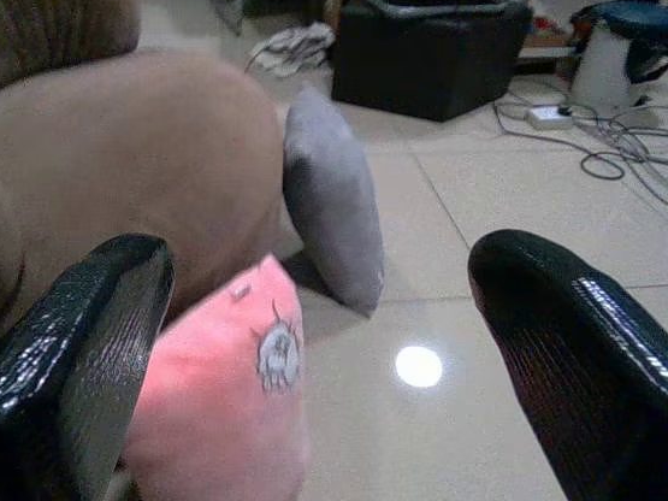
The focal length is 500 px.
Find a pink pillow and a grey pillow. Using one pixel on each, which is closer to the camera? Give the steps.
Pink pillow: pixel (217, 431), depth: about 48.6 cm
Grey pillow: pixel (326, 176), depth: about 77.4 cm
Comparison: 48.6 < 77.4
Answer: pink pillow
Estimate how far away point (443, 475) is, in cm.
72.0
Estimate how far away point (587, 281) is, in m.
0.07
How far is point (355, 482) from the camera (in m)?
0.71
